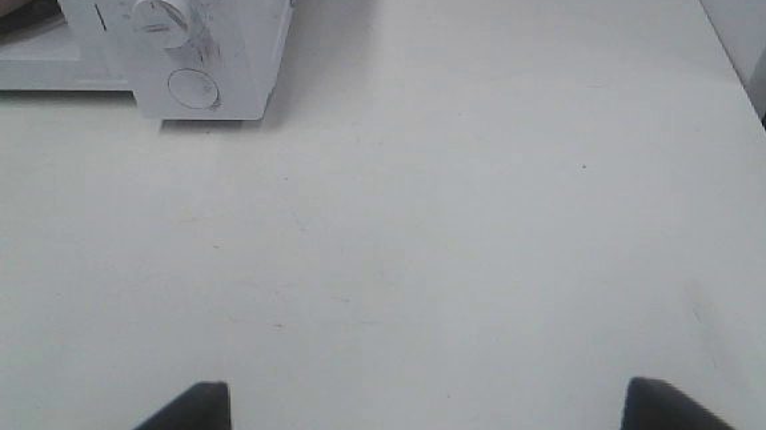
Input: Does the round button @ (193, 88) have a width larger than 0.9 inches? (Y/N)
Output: Y
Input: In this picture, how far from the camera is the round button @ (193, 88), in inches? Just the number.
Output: 19.4
